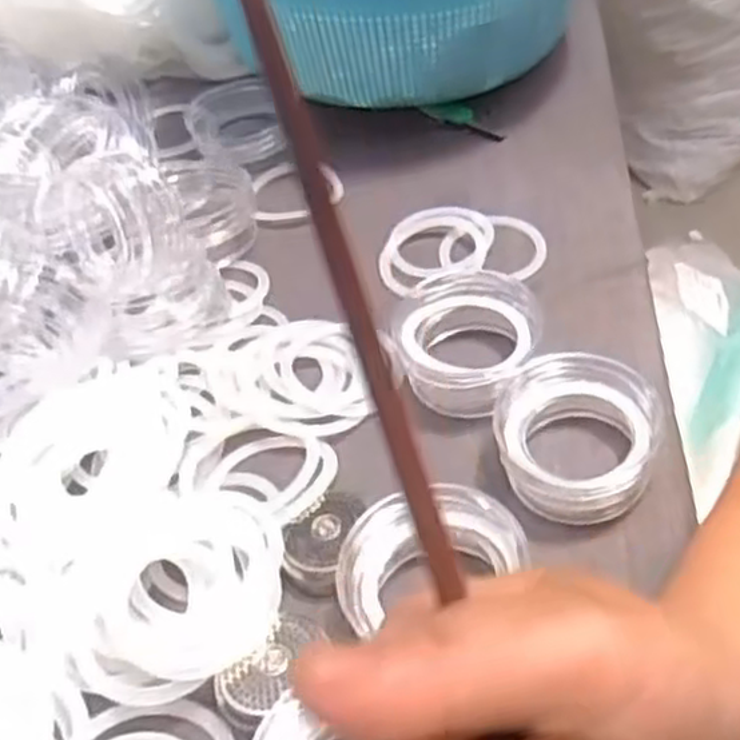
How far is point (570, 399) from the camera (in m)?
0.379
